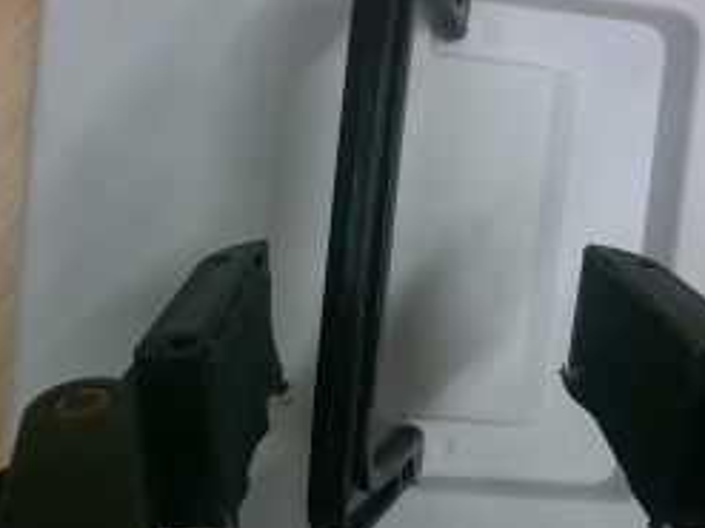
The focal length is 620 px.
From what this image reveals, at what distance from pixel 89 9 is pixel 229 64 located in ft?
0.110

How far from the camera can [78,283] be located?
0.142m

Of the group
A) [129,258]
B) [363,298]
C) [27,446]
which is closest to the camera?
[27,446]

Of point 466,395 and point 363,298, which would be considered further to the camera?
point 466,395

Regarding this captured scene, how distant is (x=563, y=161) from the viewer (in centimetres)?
14.3

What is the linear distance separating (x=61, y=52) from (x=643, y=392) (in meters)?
0.137

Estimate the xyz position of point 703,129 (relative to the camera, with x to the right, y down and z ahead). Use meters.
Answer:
(0.083, -0.032, 0.144)

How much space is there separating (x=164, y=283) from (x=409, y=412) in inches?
2.42

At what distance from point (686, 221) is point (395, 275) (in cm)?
7.0

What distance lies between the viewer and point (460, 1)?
0.427 feet

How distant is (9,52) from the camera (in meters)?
0.157

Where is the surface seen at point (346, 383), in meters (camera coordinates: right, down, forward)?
(-0.001, 0.019, 0.096)

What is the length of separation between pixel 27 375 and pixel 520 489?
0.115 meters

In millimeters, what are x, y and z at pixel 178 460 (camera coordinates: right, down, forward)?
(-21, 24, 76)

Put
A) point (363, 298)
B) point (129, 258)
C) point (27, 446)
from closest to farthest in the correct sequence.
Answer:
point (27, 446) → point (363, 298) → point (129, 258)

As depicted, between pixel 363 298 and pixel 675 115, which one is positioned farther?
pixel 675 115

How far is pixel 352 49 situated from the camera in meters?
0.094

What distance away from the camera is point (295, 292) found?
133 millimetres

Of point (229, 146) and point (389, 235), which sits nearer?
point (389, 235)

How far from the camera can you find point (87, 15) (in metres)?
0.141

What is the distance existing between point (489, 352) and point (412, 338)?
0.018 m

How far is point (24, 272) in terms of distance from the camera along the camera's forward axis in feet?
0.470

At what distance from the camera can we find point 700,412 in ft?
0.230
